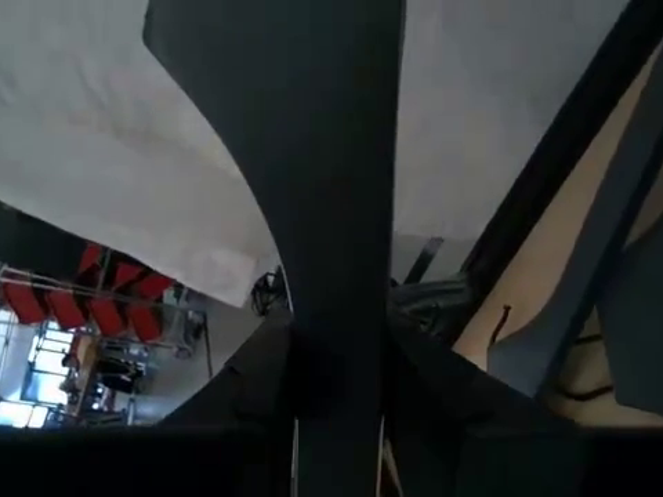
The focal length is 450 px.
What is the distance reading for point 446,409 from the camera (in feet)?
0.216

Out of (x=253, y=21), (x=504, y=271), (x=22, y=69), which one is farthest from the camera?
(x=504, y=271)

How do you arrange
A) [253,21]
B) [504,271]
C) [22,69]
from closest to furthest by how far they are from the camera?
[253,21], [22,69], [504,271]

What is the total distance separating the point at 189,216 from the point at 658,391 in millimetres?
299

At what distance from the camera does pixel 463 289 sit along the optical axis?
35.7 cm

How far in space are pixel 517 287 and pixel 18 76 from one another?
1.186ft

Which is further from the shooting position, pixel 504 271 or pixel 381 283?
pixel 504 271

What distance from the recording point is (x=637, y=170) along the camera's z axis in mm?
254

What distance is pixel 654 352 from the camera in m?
0.235

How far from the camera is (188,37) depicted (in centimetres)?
7.4

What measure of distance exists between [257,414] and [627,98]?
0.345 meters

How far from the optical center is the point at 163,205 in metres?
0.319

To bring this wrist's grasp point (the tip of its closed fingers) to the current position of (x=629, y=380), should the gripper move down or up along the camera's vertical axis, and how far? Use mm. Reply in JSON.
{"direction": "down", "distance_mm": 47}

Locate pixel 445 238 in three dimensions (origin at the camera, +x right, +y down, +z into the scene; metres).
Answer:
(0.093, -0.008, 0.379)

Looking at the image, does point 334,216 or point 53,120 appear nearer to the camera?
point 334,216

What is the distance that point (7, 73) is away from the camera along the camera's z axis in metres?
0.253

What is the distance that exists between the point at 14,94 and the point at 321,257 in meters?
0.281

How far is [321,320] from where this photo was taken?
83mm

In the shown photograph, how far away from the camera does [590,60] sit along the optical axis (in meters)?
0.347

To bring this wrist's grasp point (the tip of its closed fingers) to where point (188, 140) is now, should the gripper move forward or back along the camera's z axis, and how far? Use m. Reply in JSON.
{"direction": "forward", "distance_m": 0.194}

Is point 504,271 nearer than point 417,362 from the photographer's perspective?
No

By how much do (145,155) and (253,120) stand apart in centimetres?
25.5

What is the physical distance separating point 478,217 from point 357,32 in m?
0.330

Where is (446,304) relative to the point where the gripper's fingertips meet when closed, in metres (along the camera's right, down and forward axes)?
(0.091, 0.024, 0.254)

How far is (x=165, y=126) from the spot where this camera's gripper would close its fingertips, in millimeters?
239

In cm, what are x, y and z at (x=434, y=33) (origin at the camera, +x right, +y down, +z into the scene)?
(7.2, -15.2, 32.5)

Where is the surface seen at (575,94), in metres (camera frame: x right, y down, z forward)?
(0.170, -0.108, 0.329)
